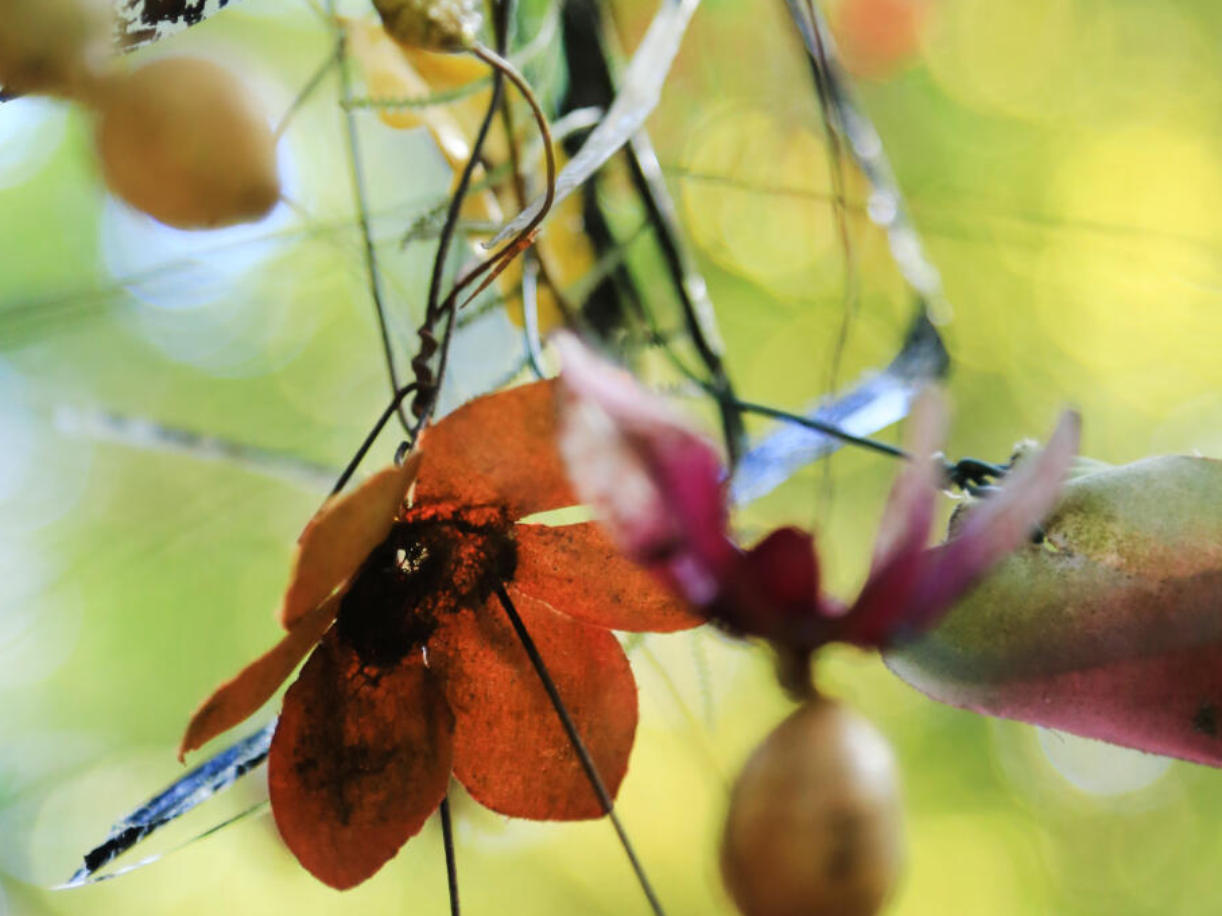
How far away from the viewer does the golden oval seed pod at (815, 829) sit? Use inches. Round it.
4
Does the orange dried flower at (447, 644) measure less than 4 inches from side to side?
yes
